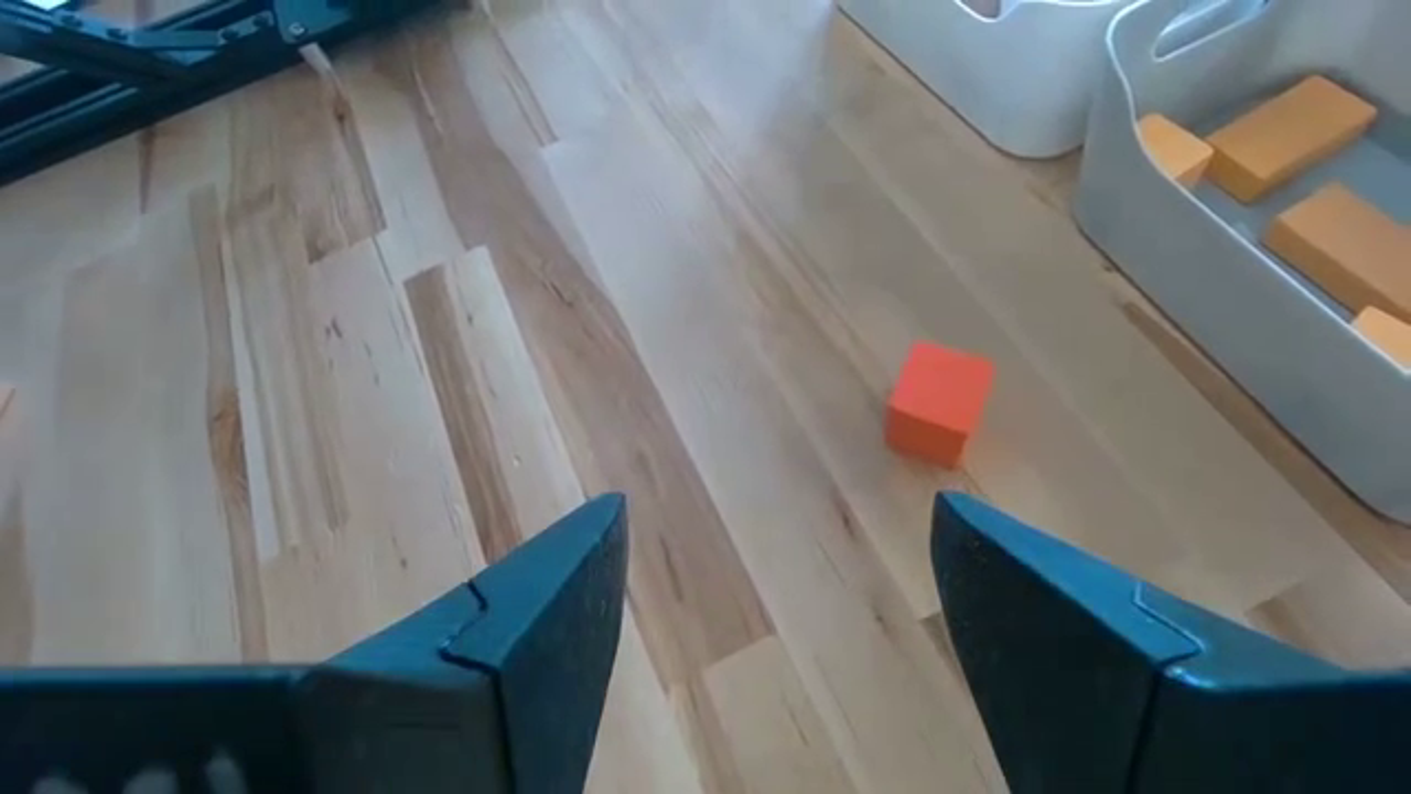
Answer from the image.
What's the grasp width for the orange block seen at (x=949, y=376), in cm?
roughly 3.0 centimetres
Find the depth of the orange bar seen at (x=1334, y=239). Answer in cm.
Roughly 26.4 centimetres.
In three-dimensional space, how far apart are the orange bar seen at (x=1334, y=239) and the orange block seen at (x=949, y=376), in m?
Roughly 0.159 metres.
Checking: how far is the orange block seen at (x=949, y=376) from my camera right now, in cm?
Depth: 24.8 centimetres.
